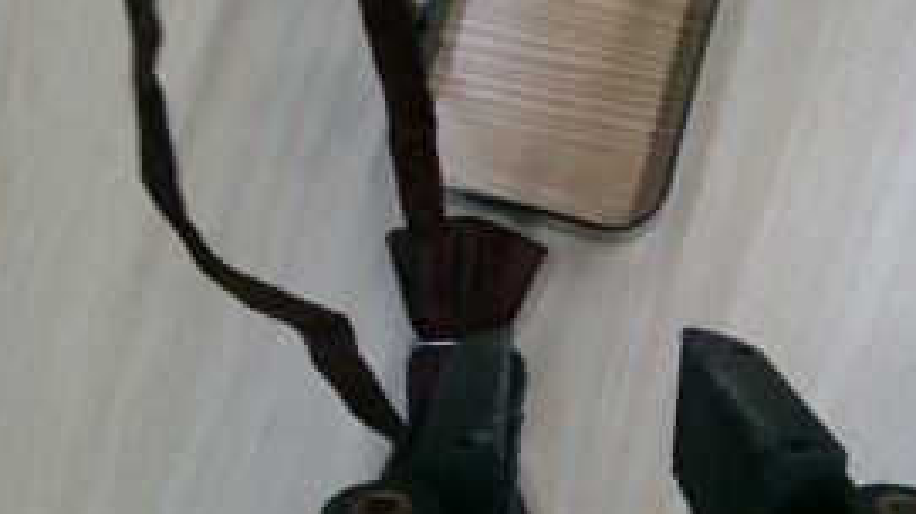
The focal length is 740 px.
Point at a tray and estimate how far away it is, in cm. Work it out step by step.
Location: (572, 69)
Opposite edges: (439, 23), (690, 91)
Apparent size = √((690 − 439)² + (91 − 23)²) = 260 px
Physical size ≈ 9.7 cm
Distance = focal length × physical size ÷ apparent size = 740 × 9.7 ÷ 260 = 27.6 cm
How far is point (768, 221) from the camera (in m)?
0.270
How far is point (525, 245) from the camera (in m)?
0.270
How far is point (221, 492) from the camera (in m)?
0.288
